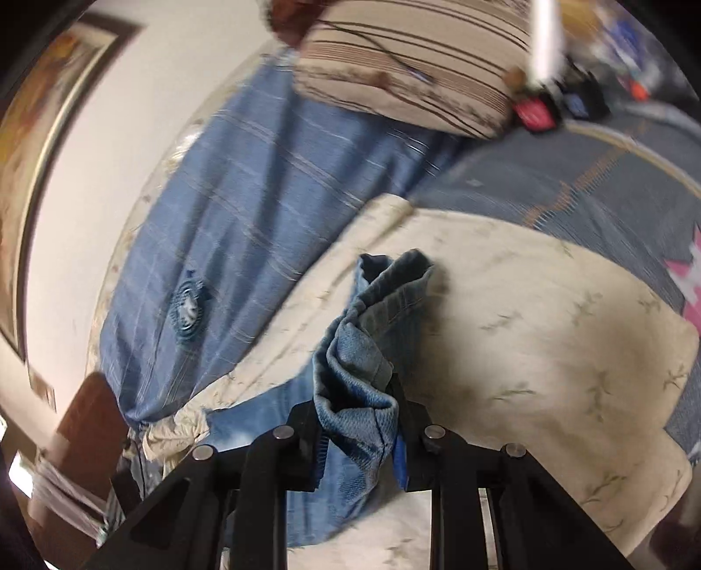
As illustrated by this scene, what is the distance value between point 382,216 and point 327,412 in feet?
0.938

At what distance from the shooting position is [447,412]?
0.477ft

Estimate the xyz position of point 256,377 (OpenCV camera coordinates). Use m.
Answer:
(-0.162, 0.113, 0.411)

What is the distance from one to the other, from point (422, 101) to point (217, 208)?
0.427m

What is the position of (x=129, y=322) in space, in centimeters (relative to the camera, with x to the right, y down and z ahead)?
(-61.1, 3.8, 53.6)

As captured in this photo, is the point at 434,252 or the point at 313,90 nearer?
the point at 434,252

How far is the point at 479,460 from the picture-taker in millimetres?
66

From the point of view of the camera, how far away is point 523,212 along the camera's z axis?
0.178 meters

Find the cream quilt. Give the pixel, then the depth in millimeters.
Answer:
[548,333], 122 millimeters

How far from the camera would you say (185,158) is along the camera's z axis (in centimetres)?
46.1

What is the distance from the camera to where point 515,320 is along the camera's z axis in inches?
5.64

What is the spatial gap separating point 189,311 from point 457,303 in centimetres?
52.6

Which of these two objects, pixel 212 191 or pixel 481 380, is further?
pixel 212 191

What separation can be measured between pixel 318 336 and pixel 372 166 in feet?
0.970

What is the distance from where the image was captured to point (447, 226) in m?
0.249

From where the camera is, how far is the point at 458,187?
0.275 m

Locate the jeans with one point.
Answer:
(373,351)

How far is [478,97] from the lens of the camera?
22.7 cm
